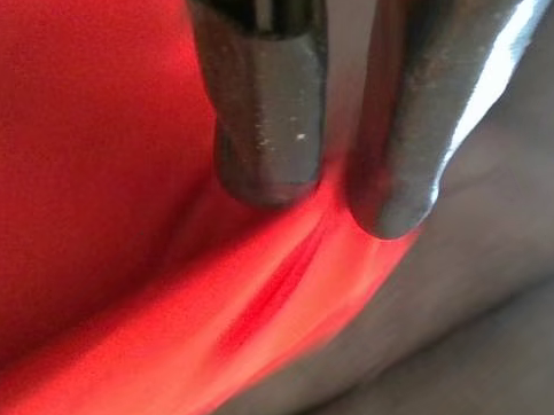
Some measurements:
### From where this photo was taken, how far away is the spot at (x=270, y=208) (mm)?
85 mm

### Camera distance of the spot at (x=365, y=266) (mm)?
107 mm

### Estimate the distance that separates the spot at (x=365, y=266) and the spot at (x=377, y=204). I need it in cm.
3.0 cm

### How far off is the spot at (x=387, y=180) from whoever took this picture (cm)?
7.4 cm

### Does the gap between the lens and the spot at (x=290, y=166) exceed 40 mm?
yes

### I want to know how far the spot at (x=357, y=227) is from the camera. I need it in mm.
98 mm

